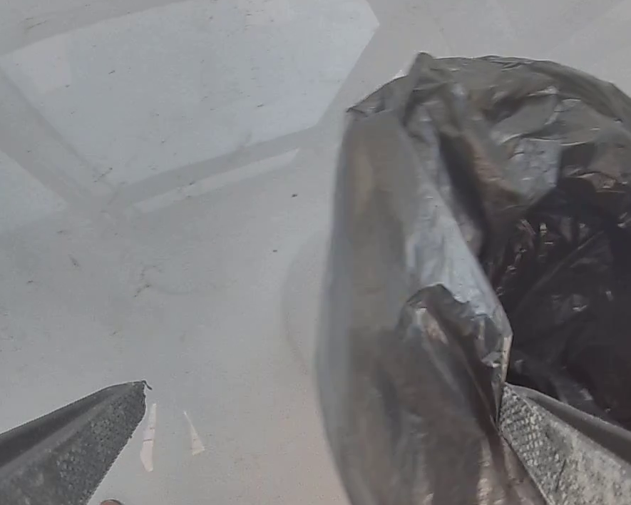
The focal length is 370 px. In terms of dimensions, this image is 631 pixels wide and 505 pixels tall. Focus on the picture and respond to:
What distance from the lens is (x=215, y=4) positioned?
35.3cm

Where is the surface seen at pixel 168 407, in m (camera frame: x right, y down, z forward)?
(-0.134, 0.145, 0.318)

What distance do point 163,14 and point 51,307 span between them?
325 millimetres

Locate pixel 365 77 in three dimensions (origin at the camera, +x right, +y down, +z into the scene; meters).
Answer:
(0.058, -0.200, 0.395)

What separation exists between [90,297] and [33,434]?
0.29 meters

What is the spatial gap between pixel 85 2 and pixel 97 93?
0.12m

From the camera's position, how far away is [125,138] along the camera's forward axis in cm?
32.3

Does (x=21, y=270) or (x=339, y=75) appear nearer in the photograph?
(x=21, y=270)

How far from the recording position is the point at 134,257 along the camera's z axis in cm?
32.0

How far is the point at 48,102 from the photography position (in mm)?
303

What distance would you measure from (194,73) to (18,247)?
0.25 metres

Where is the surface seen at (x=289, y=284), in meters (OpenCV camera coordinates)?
(-0.025, 0.031, 0.354)

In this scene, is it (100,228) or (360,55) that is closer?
(100,228)

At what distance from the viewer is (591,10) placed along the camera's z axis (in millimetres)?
549

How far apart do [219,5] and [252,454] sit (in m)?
0.47

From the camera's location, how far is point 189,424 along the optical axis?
0.32 meters

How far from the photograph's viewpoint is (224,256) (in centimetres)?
34.1

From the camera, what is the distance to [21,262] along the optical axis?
0.955 ft

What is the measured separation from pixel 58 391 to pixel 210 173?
9.98 inches

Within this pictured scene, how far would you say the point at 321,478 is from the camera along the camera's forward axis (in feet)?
1.15

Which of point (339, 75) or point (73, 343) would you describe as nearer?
point (73, 343)
